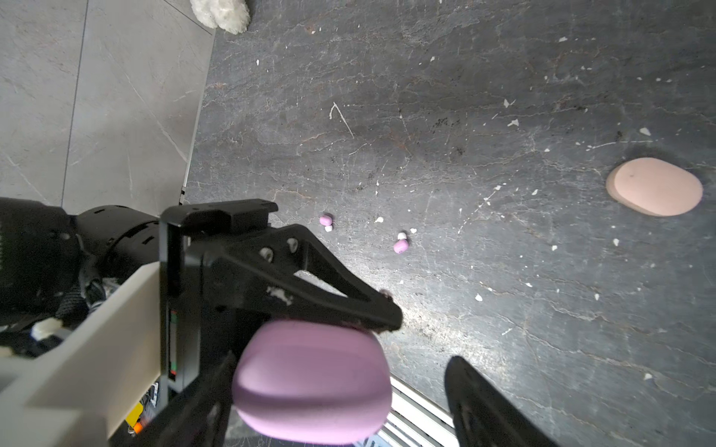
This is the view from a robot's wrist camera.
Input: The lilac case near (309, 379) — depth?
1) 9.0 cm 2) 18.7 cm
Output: 1
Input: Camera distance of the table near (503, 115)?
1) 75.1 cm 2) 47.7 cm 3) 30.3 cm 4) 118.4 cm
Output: 3
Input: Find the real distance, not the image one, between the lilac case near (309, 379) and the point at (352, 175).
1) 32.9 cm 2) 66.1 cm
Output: 1
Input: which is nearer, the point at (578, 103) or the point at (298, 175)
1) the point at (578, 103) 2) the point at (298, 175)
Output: 1
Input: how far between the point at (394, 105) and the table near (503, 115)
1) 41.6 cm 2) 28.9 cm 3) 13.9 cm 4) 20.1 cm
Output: 3
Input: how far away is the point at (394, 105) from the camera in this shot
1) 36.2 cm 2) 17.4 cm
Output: 1
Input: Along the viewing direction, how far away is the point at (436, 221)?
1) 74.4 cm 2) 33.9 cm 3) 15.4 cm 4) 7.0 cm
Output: 2
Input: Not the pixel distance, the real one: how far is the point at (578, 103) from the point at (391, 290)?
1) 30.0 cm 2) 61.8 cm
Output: 1
